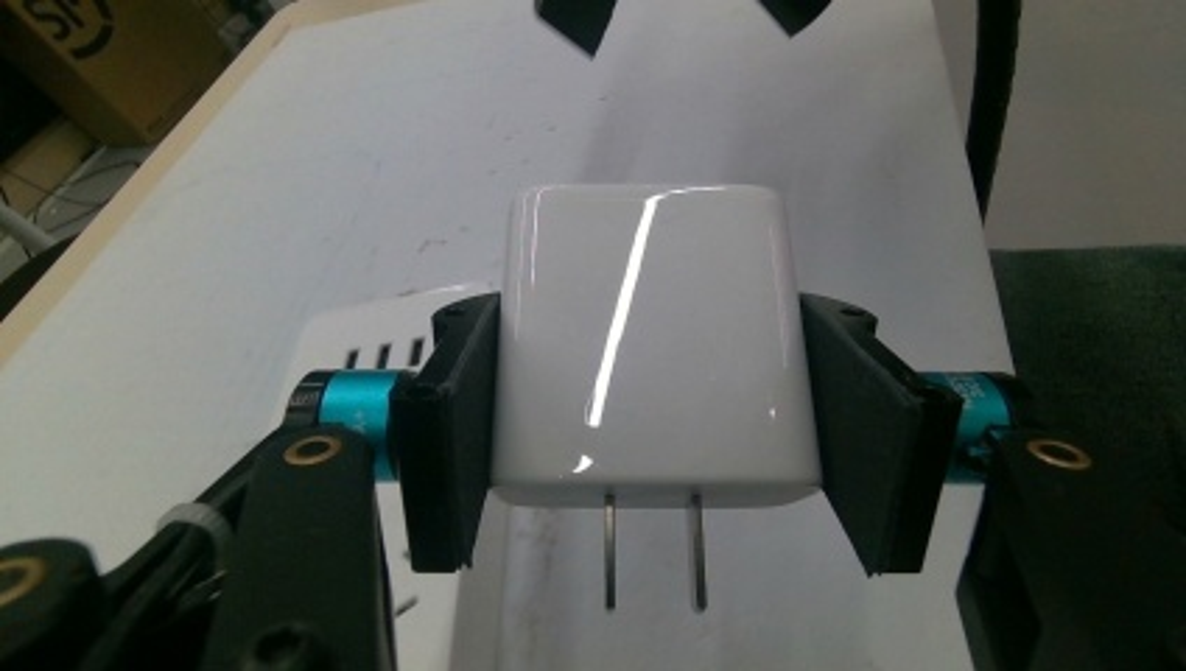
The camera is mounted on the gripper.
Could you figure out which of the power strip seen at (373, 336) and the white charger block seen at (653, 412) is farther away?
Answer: the power strip
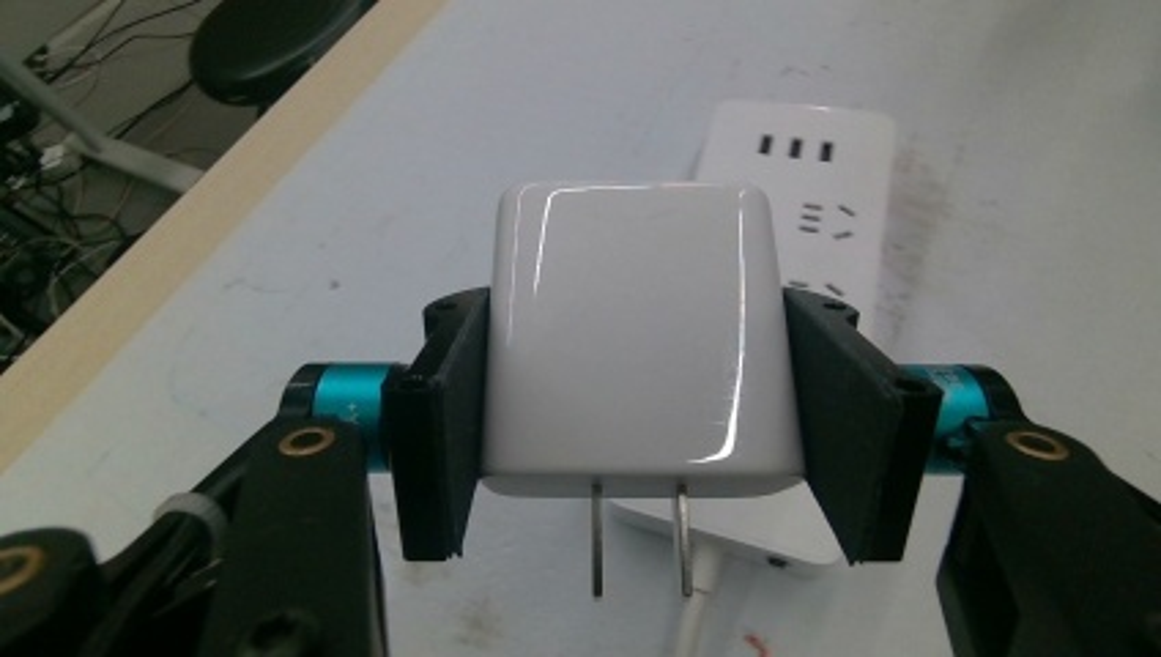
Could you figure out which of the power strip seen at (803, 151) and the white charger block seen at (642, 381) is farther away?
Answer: the power strip
